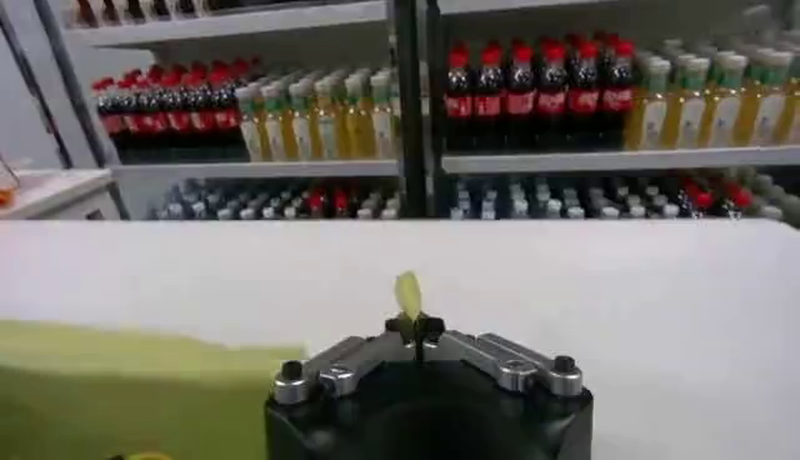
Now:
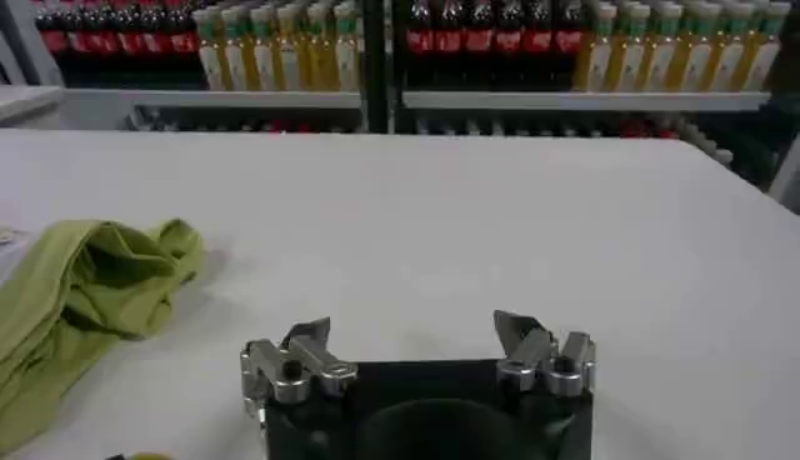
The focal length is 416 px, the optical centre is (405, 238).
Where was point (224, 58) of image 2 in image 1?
[264, 131]
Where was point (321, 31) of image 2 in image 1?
[358, 102]
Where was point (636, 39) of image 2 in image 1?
[695, 93]
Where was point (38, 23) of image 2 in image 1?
[99, 108]
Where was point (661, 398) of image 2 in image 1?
out of view
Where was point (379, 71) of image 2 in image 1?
[417, 138]
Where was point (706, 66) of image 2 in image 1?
[781, 117]
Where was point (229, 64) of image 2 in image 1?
[268, 137]
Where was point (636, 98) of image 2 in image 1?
[699, 154]
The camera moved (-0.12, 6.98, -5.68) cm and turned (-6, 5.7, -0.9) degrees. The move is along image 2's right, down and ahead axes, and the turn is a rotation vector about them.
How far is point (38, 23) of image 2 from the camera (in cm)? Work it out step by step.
In image 1: (99, 108)
Lens distortion: small
Corrected for the turn = (99, 108) rotated by (6, -5.7, 0.9) degrees = (17, 39)
Disparity in x = 17 - 38 = -21 px
Pixels from centre = 17 - 405 = -388 px
Depth = (focal length * move right - pixels from centre * move ahead) / disparity = (416 * (-0.12) - (-388) * (-5.68)) / (-21) = (-49.92 - 2203.84) / (-21) = -2253.76 / (-21) = 107.3 cm
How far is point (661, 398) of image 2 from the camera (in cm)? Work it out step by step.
In image 1: out of view, so can't triangulate
Depth by eye ≈ 23.9 cm
